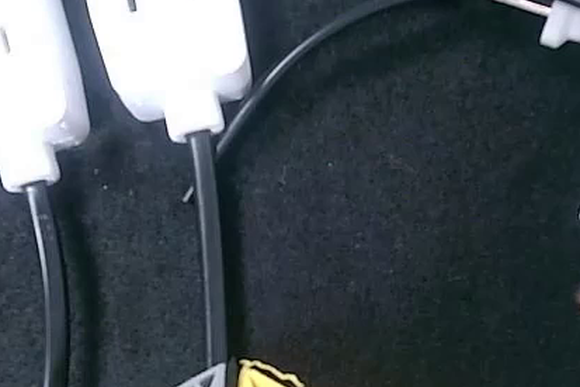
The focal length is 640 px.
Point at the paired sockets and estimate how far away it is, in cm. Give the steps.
Pixel: (173, 26)
Edge pixels: (101, 54), (243, 26)
Size in pixels = sqrt((243 - 101)**2 + (54 - 26)**2) = 145 px
Actual size ~ 2.8 cm
Distance from the camera = focal length * actual size / size in pixels = 640 * 2.8 / 145 = 12.4 cm
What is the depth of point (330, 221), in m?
0.14
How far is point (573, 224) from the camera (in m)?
0.14
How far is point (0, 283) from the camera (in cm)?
14.1
